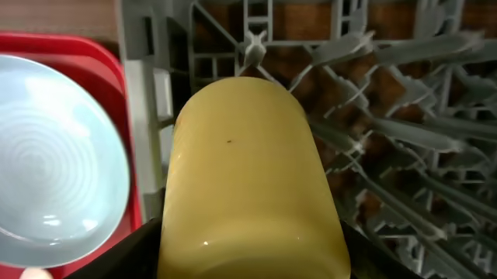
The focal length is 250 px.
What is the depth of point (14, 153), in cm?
22.0
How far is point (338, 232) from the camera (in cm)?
7.5
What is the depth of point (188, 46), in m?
0.189
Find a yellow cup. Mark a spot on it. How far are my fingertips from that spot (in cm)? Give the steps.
Where the fingertips would meet: pixel (245, 231), depth ≈ 9.5 cm
Yellow cup: pixel (251, 224), depth ≈ 6.4 cm
Ahead = object depth - fingertip depth = 6.4 - 9.5 = -3.1 cm
Right of the fingertips ≈ 0.2 cm
Down from the fingertips ≈ -1.3 cm
Total distance = √(ahead² + right² + down²) = √((-3.1)² + 0.2² + (-1.3)²) = 3.4 cm
